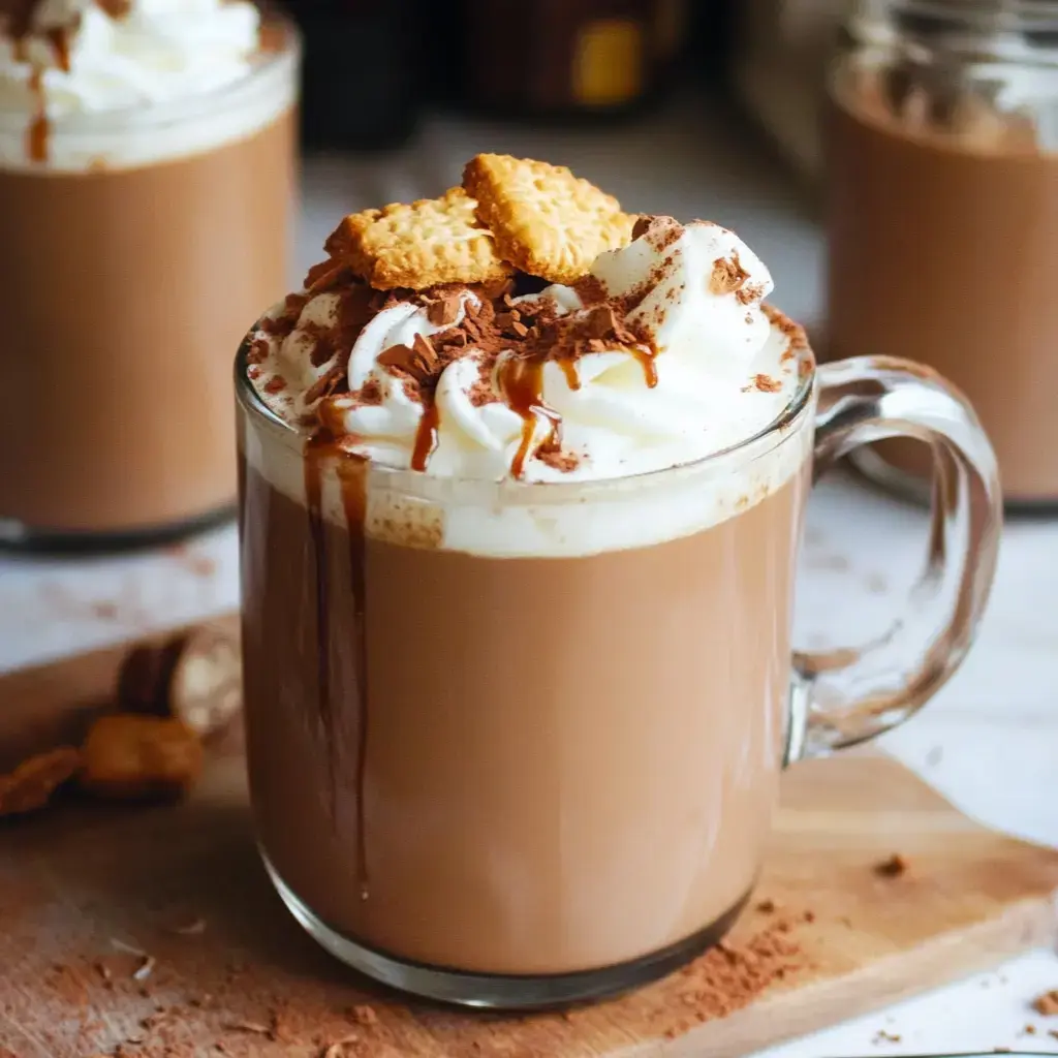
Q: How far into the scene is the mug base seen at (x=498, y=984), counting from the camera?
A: Approximately 42.2 centimetres.
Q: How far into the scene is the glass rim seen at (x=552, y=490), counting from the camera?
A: Approximately 37.8 centimetres.
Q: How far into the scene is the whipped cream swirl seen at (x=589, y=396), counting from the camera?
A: Approximately 38.2 centimetres.
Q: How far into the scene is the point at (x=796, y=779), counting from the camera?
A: Approximately 49.0 centimetres.
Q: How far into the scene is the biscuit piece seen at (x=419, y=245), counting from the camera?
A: Approximately 40.1 centimetres.
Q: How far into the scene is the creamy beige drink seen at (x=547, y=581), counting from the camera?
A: Approximately 38.8 centimetres.
